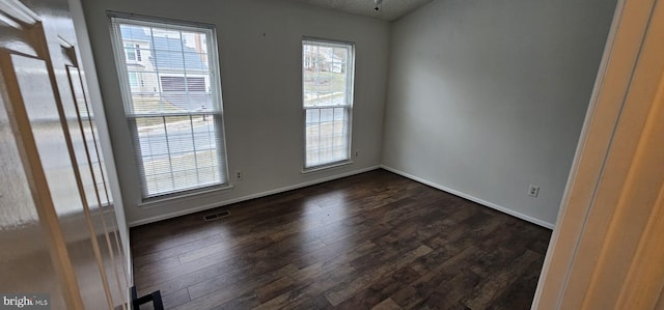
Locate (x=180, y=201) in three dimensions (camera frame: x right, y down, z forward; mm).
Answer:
(-1616, 496, 2816)

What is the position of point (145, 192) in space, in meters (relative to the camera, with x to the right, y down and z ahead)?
(-1.86, 0.37, 2.64)

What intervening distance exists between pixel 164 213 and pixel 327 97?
2386 millimetres

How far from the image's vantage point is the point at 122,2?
218 cm

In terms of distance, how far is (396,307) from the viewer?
5.81ft

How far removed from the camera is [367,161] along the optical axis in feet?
14.5

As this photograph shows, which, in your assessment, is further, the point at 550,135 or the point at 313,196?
the point at 313,196

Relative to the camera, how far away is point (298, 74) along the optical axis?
327 centimetres

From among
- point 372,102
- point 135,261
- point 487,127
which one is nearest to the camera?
point 135,261

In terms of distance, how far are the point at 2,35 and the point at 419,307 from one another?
211 cm

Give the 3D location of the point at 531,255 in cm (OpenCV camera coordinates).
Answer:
(177, 89, 235)

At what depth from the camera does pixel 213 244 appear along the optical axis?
239 cm

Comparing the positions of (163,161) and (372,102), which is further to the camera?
(372,102)

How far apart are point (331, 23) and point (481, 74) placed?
6.31 feet

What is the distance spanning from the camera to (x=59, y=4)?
65 cm

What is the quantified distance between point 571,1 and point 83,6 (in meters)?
4.08

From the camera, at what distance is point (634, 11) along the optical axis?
0.39 meters

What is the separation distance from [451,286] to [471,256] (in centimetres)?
49

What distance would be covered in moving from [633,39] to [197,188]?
3228 mm

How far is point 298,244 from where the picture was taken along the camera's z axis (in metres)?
2.41

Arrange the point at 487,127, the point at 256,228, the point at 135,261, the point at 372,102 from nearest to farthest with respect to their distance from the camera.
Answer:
the point at 135,261 → the point at 256,228 → the point at 487,127 → the point at 372,102

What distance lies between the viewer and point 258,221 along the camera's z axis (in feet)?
9.12
